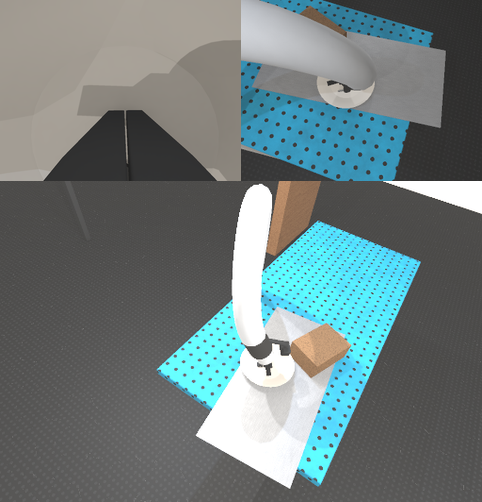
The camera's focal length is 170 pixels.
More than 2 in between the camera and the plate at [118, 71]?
Yes.
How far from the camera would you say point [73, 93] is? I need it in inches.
Roughly 3.6 in.
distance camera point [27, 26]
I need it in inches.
Roughly 3.1 in.
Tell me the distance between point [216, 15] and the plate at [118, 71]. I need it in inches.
Roughly 2.0 in.
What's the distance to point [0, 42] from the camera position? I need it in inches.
Roughly 3.1 in.
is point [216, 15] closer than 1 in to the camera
No.
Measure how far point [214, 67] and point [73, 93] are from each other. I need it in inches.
Roughly 2.8 in.
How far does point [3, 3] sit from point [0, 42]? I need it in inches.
Roughly 0.7 in.
